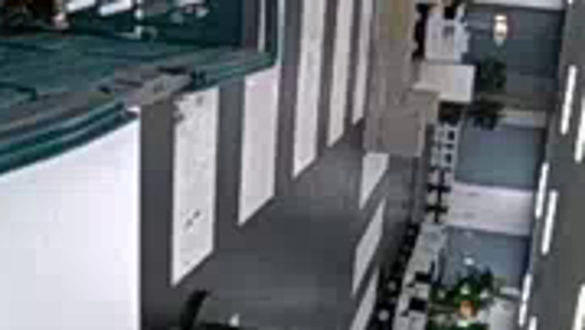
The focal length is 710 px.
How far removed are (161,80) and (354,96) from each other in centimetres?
570.5

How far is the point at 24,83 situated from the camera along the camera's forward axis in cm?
28.3

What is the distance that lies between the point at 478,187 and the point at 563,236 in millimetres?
2598

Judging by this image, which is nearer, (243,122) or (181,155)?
(181,155)

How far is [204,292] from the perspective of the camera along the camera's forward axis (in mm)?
3028

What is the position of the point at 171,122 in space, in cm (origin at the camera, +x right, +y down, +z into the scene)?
(-41.7, -14.8, 250.5)

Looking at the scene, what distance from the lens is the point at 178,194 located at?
2.647m

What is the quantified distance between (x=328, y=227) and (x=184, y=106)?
10.197 ft

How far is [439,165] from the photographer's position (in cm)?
1286.3

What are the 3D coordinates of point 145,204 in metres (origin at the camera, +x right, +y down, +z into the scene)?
(-0.485, 0.131, 2.398)

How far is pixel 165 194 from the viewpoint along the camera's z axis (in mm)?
2541

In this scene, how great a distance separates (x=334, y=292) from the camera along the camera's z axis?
20.558 ft

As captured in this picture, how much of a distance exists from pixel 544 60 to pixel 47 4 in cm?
1245.6

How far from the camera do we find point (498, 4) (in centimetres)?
1217.6

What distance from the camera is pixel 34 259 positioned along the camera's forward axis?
51.9 cm

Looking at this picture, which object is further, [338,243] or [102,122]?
[338,243]

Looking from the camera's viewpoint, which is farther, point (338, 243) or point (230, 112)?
point (338, 243)

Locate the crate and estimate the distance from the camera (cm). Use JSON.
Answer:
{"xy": [86, 99], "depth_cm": 27.0}
